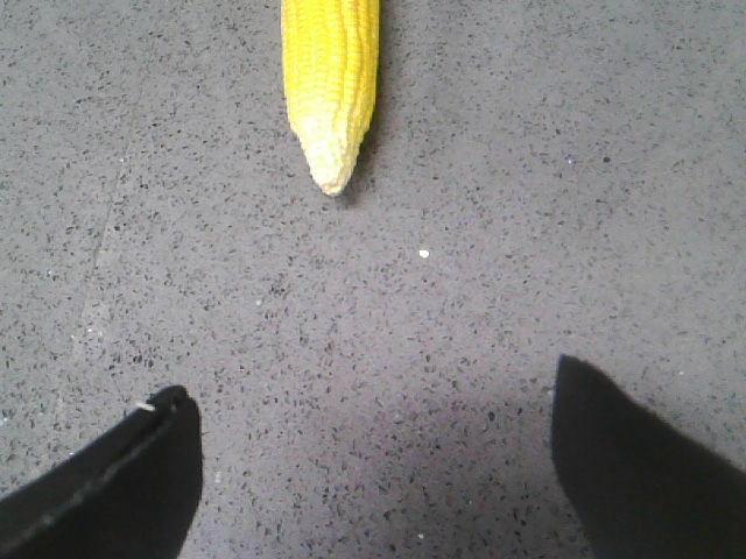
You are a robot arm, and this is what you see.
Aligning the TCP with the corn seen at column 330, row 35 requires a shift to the left.
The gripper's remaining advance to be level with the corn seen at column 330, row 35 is 185 millimeters.
